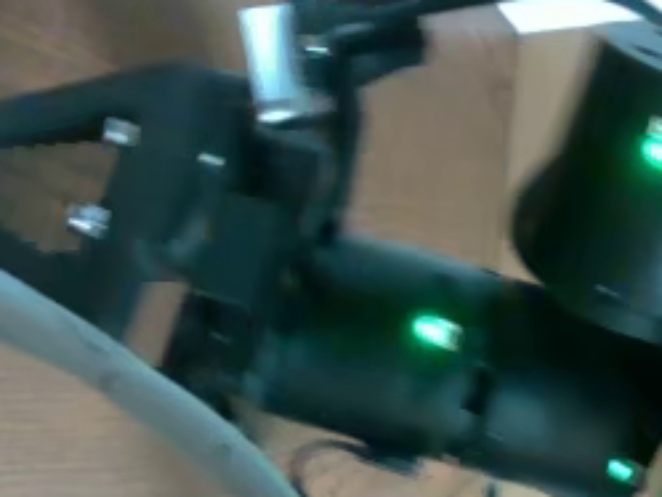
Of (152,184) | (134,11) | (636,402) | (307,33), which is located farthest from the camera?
(134,11)

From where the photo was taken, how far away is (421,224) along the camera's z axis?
0.845 m

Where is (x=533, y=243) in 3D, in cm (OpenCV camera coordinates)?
(4.8, -0.1, 20.5)

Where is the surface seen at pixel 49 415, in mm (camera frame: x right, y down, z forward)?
(-148, 89, 457)

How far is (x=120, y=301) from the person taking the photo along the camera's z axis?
174 millimetres

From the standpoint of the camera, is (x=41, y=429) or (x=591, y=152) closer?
(x=591, y=152)

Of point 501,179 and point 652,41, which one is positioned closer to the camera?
point 652,41

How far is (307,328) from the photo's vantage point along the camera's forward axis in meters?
0.215

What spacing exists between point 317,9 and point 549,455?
13.8cm

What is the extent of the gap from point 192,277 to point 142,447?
0.352 m

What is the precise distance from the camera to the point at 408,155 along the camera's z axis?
0.812 m

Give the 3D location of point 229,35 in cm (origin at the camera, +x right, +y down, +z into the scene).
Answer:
(-6.4, -13.7, 58.3)

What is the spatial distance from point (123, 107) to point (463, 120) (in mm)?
763

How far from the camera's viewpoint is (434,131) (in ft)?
2.832

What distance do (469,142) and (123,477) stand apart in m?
0.570

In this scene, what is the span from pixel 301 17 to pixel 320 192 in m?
0.063

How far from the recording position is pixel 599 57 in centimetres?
19.1

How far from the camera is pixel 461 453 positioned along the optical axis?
0.217 meters

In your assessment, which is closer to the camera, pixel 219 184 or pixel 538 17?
pixel 219 184

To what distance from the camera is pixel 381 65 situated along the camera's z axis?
255 millimetres

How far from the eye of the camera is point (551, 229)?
0.656 feet

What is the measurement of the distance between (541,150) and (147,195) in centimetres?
89.5

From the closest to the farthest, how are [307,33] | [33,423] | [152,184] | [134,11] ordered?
[152,184]
[307,33]
[33,423]
[134,11]
